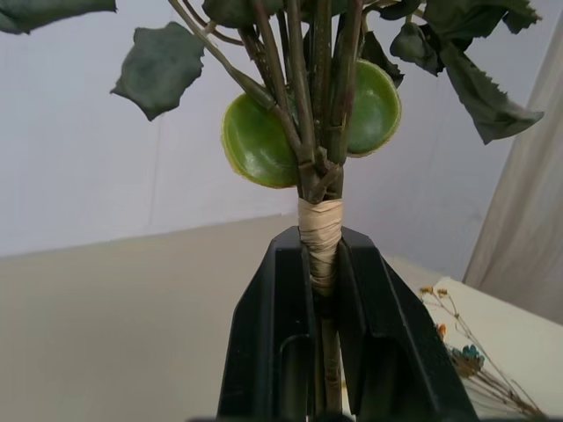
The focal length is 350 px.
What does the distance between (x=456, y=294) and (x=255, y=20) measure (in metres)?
0.68

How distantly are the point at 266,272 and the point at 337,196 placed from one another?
24mm

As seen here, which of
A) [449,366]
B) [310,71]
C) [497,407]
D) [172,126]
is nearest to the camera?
[449,366]

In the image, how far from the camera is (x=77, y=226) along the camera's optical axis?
1.586ft

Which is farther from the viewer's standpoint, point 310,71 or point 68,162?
point 68,162

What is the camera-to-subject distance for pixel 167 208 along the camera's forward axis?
589mm

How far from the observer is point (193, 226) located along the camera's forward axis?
64.8 centimetres

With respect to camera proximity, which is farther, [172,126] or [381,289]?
[172,126]

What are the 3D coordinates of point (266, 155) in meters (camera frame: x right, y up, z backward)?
(-0.003, 0.014, -0.081)

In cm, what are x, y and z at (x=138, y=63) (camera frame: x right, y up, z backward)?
(-3.4, 3.6, -8.3)

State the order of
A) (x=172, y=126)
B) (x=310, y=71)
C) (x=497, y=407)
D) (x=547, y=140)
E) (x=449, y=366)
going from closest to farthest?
(x=449, y=366), (x=310, y=71), (x=497, y=407), (x=172, y=126), (x=547, y=140)

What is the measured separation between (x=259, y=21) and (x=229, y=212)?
637 mm

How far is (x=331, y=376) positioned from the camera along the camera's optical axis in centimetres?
8.6

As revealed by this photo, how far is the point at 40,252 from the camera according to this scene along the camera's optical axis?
1.520 feet

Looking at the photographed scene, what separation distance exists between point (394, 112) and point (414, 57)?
25 millimetres

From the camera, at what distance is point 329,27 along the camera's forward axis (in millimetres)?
77

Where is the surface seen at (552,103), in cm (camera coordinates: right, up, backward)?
(83.8, 34.0, -105.8)

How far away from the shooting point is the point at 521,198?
3.859 feet

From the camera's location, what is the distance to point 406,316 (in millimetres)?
65

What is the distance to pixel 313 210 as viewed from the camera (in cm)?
8.1

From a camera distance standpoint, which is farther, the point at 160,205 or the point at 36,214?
the point at 160,205

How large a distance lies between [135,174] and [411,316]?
52.6cm

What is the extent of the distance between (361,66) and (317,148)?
0.02 meters
